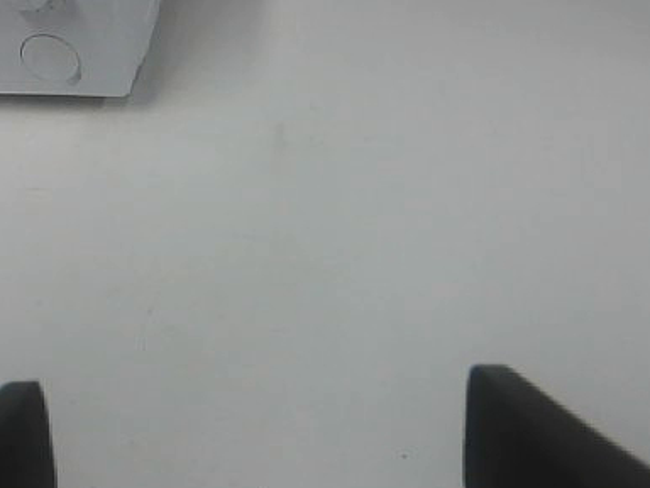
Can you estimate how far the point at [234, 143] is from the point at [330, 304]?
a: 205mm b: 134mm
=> b
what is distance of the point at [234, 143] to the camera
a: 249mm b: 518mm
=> b
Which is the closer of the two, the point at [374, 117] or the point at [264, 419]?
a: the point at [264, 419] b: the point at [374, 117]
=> a
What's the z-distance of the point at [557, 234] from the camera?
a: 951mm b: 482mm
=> b
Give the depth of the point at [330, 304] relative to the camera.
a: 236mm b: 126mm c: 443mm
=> c
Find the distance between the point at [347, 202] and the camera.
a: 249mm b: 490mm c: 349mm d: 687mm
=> b
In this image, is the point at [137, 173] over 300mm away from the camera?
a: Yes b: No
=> a
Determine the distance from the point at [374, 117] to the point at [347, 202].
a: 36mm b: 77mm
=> b
